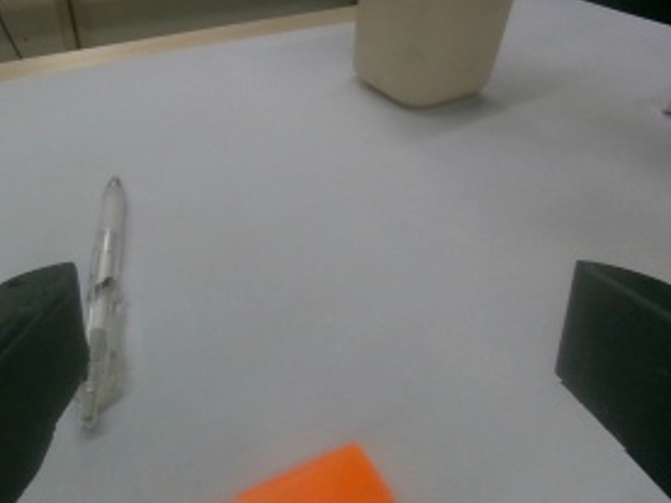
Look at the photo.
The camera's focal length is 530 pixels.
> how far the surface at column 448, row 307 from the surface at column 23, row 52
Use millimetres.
1471 millimetres
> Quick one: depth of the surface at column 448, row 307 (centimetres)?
23.0 centimetres
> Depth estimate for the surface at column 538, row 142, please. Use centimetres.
35.2 centimetres
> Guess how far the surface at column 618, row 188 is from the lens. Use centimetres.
31.7 centimetres
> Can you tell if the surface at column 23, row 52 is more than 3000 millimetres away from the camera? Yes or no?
No
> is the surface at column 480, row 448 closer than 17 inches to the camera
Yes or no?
Yes
